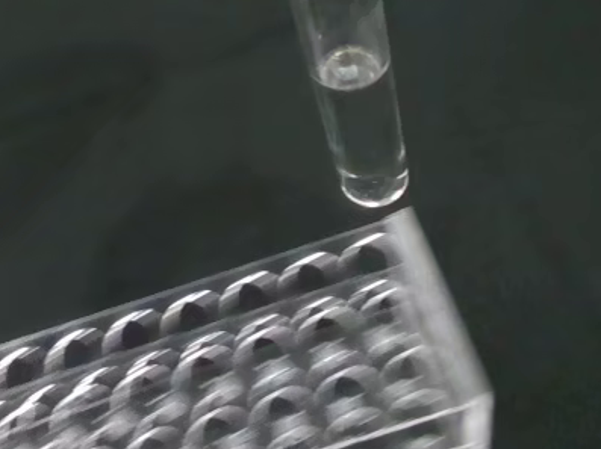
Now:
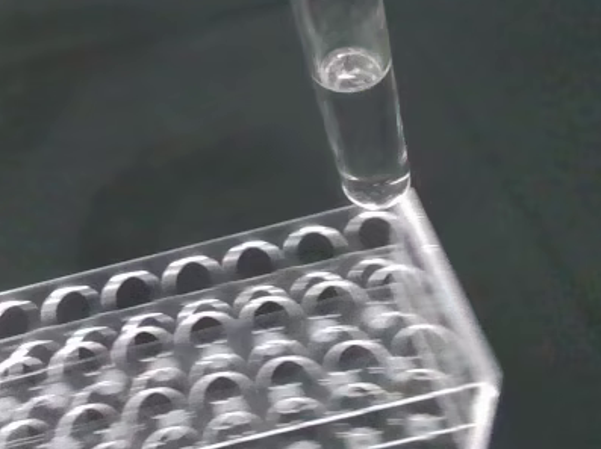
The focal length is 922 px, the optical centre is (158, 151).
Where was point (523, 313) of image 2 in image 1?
[521, 328]
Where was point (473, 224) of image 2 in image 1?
[468, 242]
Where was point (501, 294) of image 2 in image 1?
[499, 310]
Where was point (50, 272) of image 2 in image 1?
[58, 319]
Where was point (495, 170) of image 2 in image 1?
[488, 185]
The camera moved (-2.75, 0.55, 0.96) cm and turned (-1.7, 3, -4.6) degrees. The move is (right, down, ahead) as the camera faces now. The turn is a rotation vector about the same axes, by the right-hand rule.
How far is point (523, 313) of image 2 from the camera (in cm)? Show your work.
Same point in image 1: (521, 328)
Lens distortion: small
Without the rotation = (521, 328) rotated by (1.7, -3, 4.6) degrees = (451, 323)
Shift in x = 451 - 523 = -72 px
Pixels from centre = 451 - 158 = 293 px
Depth = (focal length * move right - pixels from centre * move ahead) / shift = (922 * (-2.75) - 293 * 0.96) / (-72) = (-2535.5 - 281.28) / (-72) = -2816.78 / (-72) = 39.1 cm
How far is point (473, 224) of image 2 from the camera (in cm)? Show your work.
Same point in image 1: (468, 242)
Lens distortion: small
Without the rotation = (468, 242) rotated by (1.7, -3, 4.6) degrees = (407, 235)
Shift in x = 407 - 473 = -66 px
Pixels from centre = 407 - 158 = 249 px
Depth = (focal length * move right - pixels from centre * move ahead) / shift = (922 * (-2.75) - 249 * 0.96) / (-66) = (-2535.5 - 239.04) / (-66) = -2774.54 / (-66) = 42.0 cm
